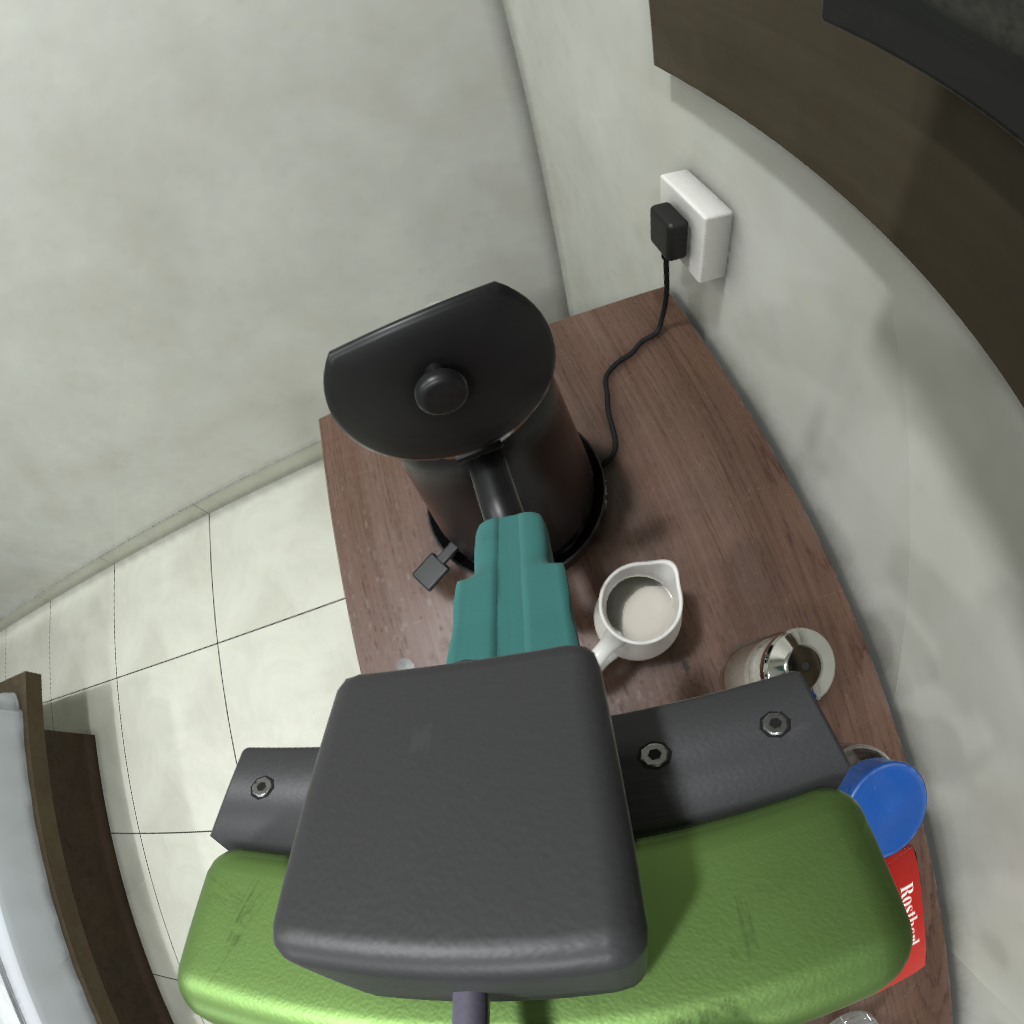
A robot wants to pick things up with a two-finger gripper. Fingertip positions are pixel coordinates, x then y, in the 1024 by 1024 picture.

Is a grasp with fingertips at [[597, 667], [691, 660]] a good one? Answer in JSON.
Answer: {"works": false, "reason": "slips"}

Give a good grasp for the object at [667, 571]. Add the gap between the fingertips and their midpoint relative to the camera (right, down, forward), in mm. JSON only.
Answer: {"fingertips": [[586, 598], [690, 619]], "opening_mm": 84, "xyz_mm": [99, 76, 384]}

